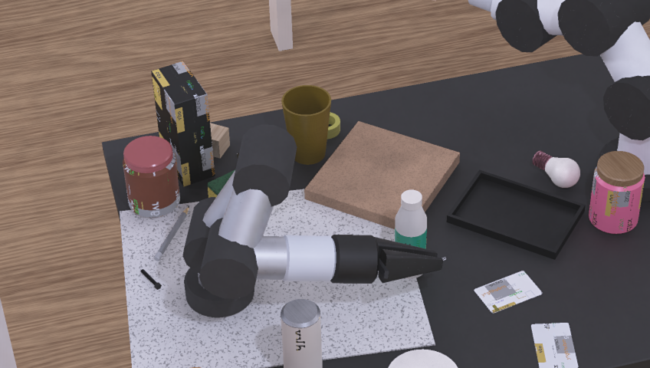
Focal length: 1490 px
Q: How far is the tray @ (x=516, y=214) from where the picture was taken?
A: 2.30m.
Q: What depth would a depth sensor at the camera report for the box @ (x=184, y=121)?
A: 2.28m.
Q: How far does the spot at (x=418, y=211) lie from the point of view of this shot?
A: 2.12m.
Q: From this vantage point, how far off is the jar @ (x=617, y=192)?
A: 2.20m.
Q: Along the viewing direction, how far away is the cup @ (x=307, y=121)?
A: 2.33m.
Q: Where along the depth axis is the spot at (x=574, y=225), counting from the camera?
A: 2.27m.
